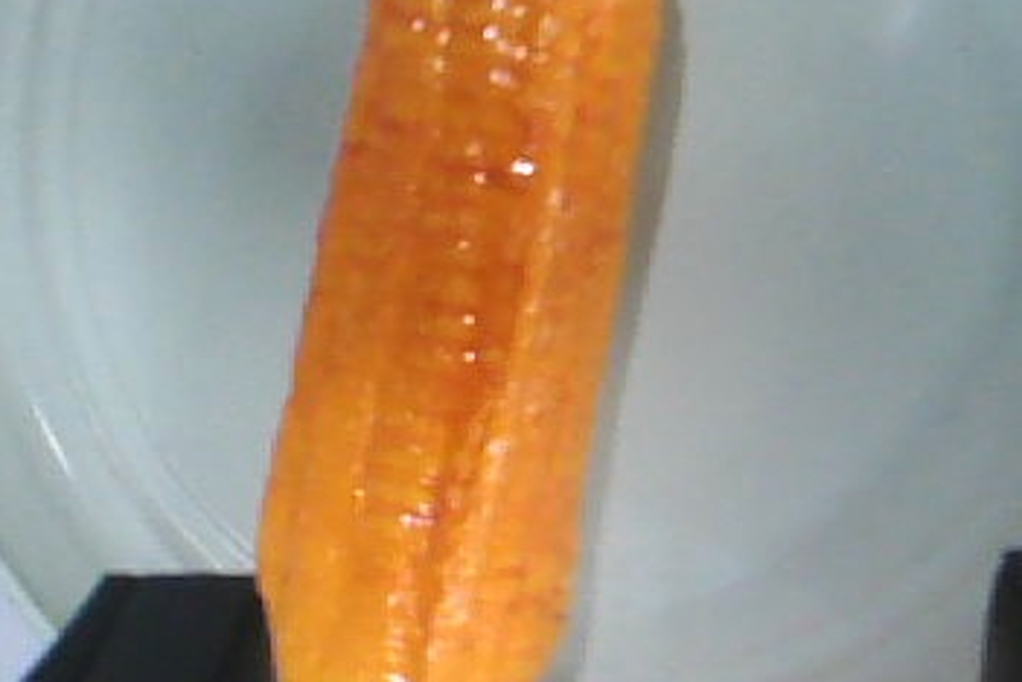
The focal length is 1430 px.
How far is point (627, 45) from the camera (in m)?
0.18
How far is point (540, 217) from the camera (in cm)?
17.5
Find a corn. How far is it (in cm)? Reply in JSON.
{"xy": [432, 459], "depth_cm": 17.9}
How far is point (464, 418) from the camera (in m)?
0.18
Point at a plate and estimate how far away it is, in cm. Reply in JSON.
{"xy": [988, 164], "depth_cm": 19.8}
